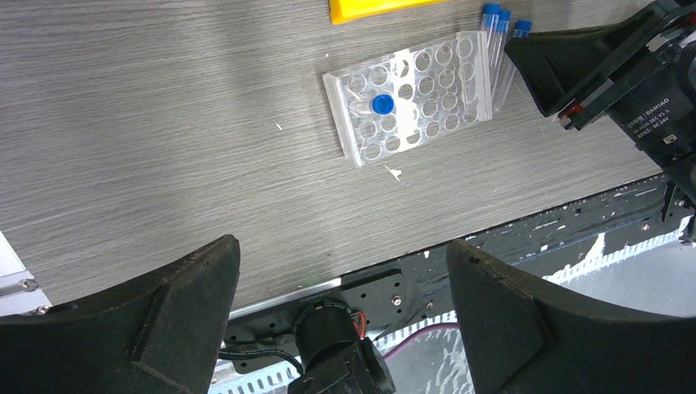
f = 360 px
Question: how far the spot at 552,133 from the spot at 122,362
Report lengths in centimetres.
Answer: 43.5 centimetres

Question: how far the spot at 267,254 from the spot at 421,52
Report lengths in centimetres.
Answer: 22.5 centimetres

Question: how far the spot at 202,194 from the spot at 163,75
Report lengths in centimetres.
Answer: 9.7 centimetres

